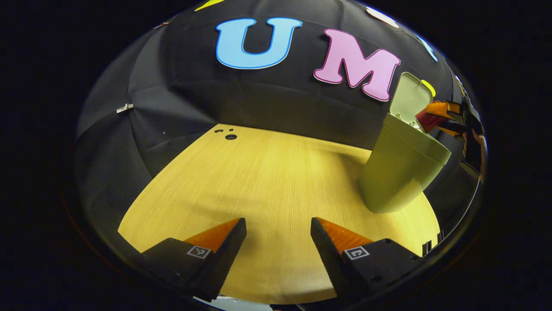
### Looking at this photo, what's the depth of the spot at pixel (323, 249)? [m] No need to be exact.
0.10 metres

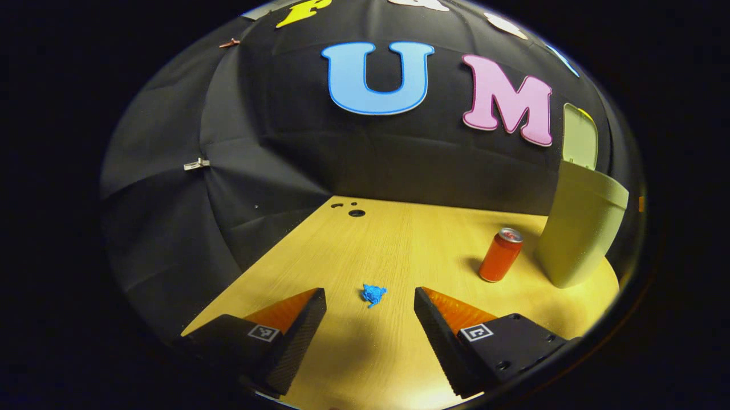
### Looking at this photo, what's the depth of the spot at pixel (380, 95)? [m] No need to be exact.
0.43 metres

